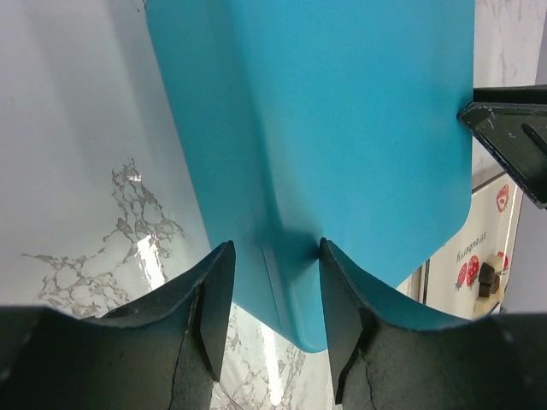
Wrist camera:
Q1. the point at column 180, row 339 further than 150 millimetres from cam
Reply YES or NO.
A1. NO

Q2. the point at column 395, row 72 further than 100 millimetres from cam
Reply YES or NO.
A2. YES

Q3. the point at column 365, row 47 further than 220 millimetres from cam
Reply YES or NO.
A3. NO

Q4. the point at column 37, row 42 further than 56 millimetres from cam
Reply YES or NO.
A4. YES

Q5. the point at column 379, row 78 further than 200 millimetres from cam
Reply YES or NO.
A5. NO

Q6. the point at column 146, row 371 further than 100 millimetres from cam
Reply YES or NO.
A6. NO

